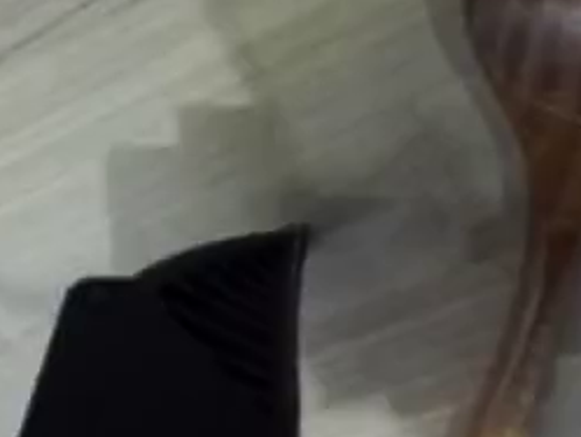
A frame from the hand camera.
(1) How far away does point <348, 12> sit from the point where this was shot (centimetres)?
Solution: approximately 18.2 centimetres
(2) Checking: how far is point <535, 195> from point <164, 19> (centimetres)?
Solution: approximately 9.2 centimetres
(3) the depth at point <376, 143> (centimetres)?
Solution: approximately 19.7 centimetres
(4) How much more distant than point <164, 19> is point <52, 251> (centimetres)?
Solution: approximately 2.8 centimetres
